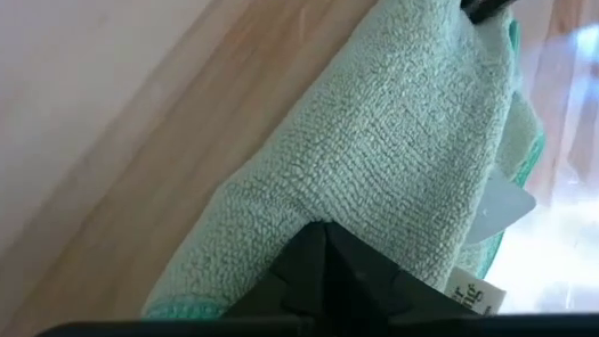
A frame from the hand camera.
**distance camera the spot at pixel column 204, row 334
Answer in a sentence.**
In this image, the depth of the spot at pixel column 204, row 334 is roughly 1.3 in.

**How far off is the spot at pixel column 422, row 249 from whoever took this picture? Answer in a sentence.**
The spot at pixel column 422, row 249 lies at roughly 4.3 in from the camera.

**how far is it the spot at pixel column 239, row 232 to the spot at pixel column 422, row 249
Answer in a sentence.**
The 3D distance between the spot at pixel column 239, row 232 and the spot at pixel column 422, row 249 comes to 2.1 in.

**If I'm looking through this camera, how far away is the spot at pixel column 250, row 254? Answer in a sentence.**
The spot at pixel column 250, row 254 is at a depth of 3.6 in.

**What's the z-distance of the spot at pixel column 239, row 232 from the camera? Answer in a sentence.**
The distance between the lens and the spot at pixel column 239, row 232 is 3.6 in.

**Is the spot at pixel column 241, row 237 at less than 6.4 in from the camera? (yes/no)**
yes

